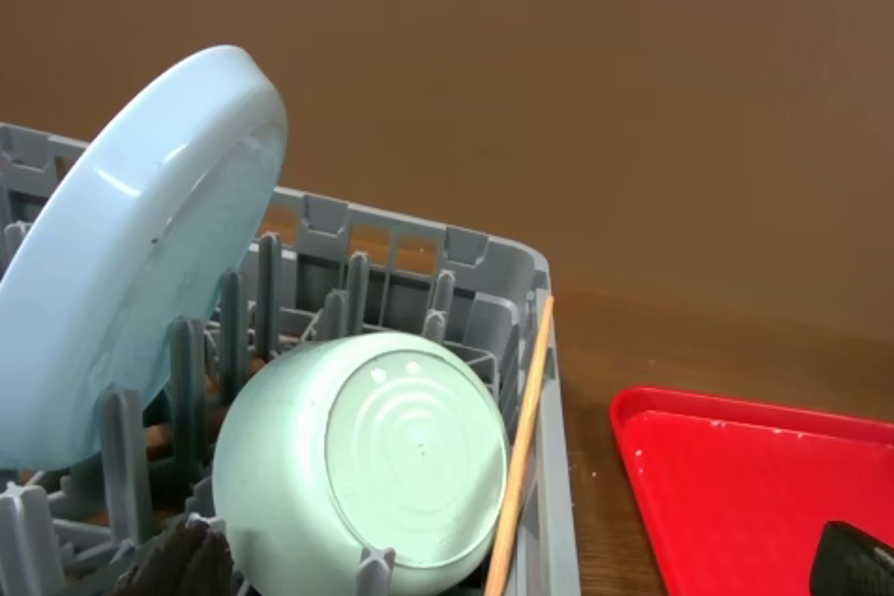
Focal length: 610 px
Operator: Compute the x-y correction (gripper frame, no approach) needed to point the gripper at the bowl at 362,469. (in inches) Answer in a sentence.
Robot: Aligning the claw with the bowl at 362,469 in the gripper frame takes 2.1 in to the left and 2.3 in down.
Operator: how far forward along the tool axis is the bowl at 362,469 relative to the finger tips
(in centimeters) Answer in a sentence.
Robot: Along where the gripper points, the separation between its tips and the bowl at 362,469 is 9.4 cm.
